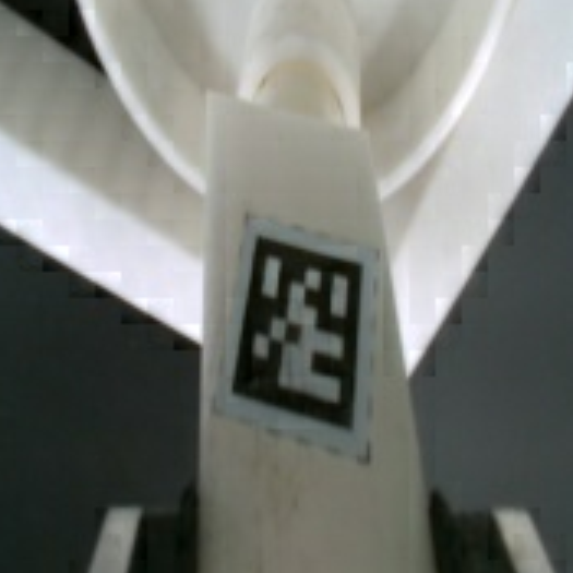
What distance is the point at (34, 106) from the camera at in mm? Approximately 141 mm.
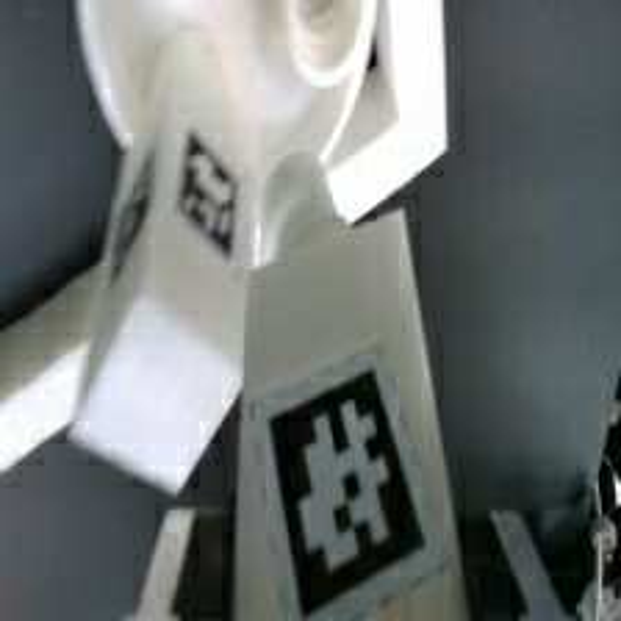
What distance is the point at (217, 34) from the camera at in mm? Approximately 171 mm.
